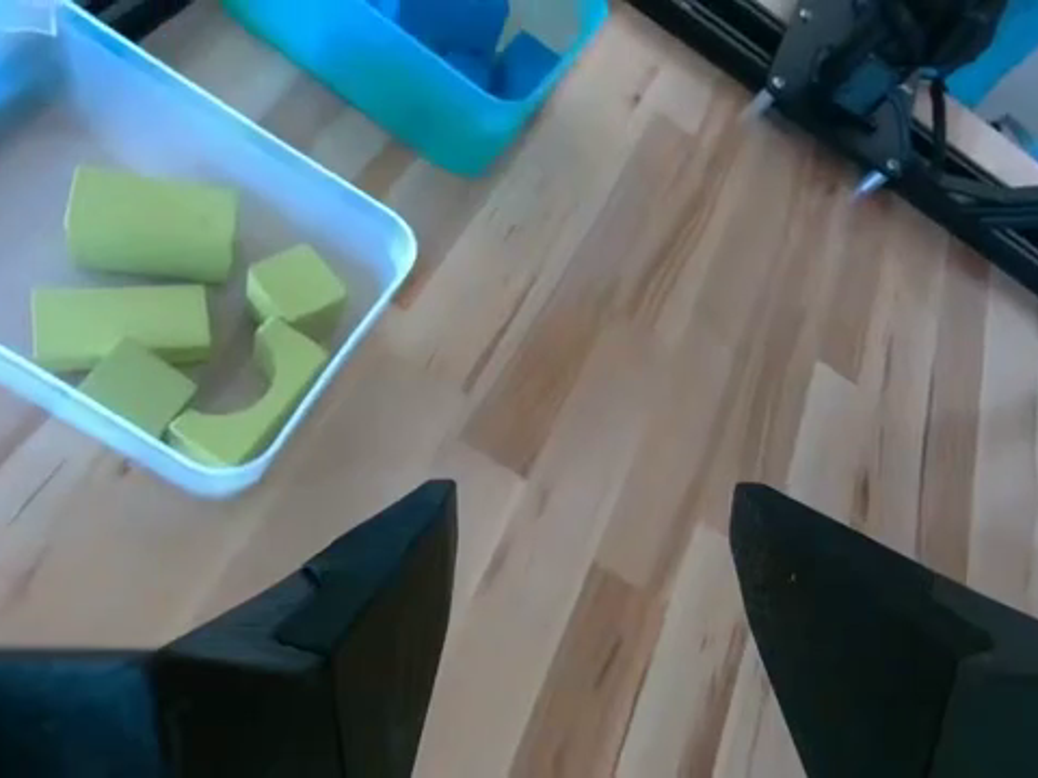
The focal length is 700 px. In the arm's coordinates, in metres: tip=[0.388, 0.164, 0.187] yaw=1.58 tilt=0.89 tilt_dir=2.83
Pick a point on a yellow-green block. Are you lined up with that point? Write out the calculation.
Yellow-green block: pixel (137, 385)
Where the gripper would land if it went straight down: (389, 663)
Error right in the picture ≈ -0.104 m
Error up in the picture ≈ 0.083 m
Picture right, in the arm's axes = (cos(yaw), sin(yaw)) = (cos(1.58), sin(1.58)) = (-0.009, 1.000)
Picture up, in the arm's axes = (-sin(yaw), cos(yaw)) = (-1.000, -0.009)
Move = error right × picture right + error up × picture up = -0.104 × (-0.009, 1.000) + 0.083 × (-1.000, -0.009) = (-0.082, -0.105) m
New position = tip + move = (0.388, 0.164) + (-0.082, -0.105) = (0.306, 0.059) m
Distance to move = √((-0.082)² + (-0.105)²) = 0.133 m
Lined up (within 0.02 m)? 0.133 ≥ 0.02, so no
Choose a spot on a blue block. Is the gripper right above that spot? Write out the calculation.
Blue block: pixel (526, 63)
Where the gripper would land if it went straight down: (389, 663)
Error right in the picture ≈ 0.040 m
Error up in the picture ≈ 0.323 m
Picture right, in the arm's axes = (cos(yaw), sin(yaw)) = (cos(1.58), sin(1.58)) = (-0.009, 1.000)
Picture up, in the arm's axes = (-sin(yaw), cos(yaw)) = (-1.000, -0.009)
Move = error right × picture right + error up × picture up = 0.040 × (-0.009, 1.000) + 0.323 × (-1.000, -0.009) = (-0.323, 0.037) m
New position = tip + move = (0.388, 0.164) + (-0.323, 0.037) = (0.065, 0.201) m
Distance to move = √((-0.323)² + 0.037²) = 0.325 m
Lined up (within 0.02 m)? 0.325 ≥ 0.02, so no
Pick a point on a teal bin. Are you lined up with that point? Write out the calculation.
Teal bin: pixel (459, 126)
Where the gripper would land if it went straight down: (389, 663)
Error right in the picture ≈ 0.003 m
Error up in the picture ≈ 0.253 m
Picture right, in the arm's axes = (cos(yaw), sin(yaw)) = (cos(1.58), sin(1.58)) = (-0.009, 1.000)
Picture up, in the arm's axes = (-sin(yaw), cos(yaw)) = (-1.000, -0.009)
Move = error right × picture right + error up × picture up = 0.003 × (-0.009, 1.000) + 0.253 × (-1.000, -0.009) = (-0.253, 0.001) m
New position = tip + move = (0.388, 0.164) + (-0.253, 0.001) = (0.135, 0.165) m
Distance to move = √((-0.253)² + 0.001²) = 0.253 m
Lined up (within 0.02 m)? 0.253 ≥ 0.02, so no
